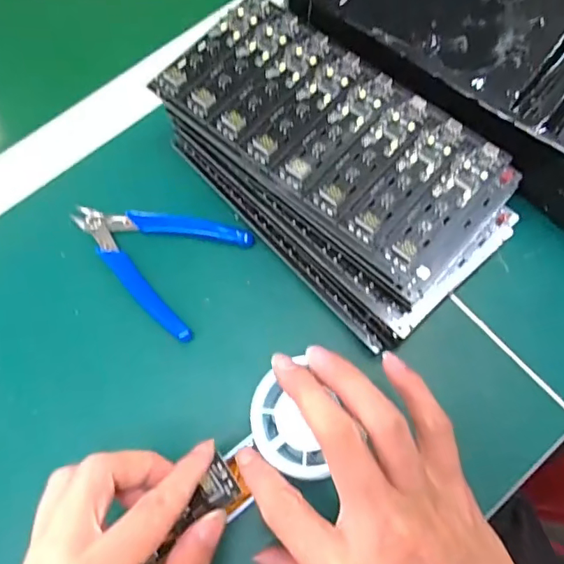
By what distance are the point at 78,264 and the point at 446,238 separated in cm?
23.7

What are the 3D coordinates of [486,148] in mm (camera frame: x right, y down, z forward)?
(116, -76, 289)

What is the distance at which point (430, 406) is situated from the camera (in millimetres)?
243

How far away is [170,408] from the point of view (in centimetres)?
31.9

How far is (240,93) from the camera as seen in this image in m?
0.308

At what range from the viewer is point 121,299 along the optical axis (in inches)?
13.22

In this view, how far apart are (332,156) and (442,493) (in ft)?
0.598

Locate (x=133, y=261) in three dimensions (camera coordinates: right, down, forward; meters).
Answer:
(-0.099, -0.014, 0.340)

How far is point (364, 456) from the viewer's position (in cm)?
21.6

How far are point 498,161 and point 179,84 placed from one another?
19.4 cm

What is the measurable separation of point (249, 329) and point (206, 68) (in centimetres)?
16.6

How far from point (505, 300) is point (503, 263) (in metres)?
0.024

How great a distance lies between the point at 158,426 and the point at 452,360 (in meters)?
0.186

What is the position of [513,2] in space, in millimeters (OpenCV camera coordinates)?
(181, -219, 397)

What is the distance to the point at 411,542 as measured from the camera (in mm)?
205

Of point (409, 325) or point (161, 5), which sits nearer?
point (409, 325)

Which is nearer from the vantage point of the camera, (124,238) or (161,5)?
(124,238)

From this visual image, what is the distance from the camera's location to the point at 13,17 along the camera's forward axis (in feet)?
1.563

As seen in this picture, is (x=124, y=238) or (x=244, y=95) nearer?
(x=244, y=95)

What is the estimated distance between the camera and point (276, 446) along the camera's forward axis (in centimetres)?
25.1

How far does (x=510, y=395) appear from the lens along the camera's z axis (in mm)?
312

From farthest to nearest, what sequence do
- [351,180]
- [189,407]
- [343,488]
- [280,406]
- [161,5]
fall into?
[161,5] > [189,407] > [351,180] > [280,406] > [343,488]

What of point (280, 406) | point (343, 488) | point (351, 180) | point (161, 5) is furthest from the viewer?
point (161, 5)
